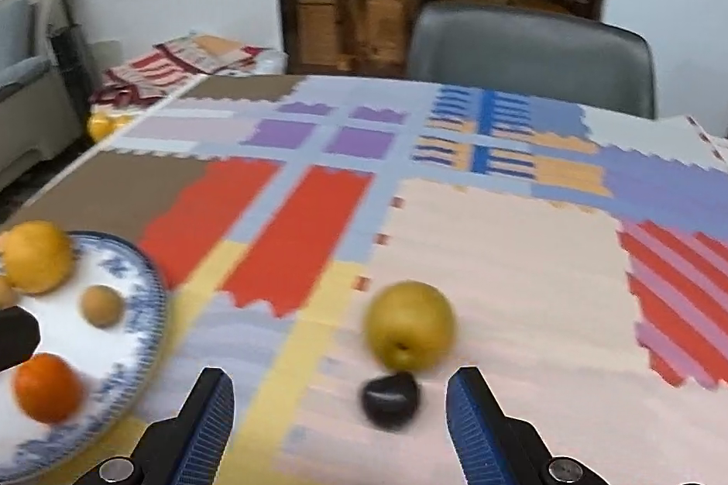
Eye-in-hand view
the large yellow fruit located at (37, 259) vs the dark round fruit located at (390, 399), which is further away My answer is the large yellow fruit.
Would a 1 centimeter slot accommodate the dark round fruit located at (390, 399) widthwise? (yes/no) no
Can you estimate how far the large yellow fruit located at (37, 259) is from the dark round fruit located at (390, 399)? It comes to 24.2 centimeters.
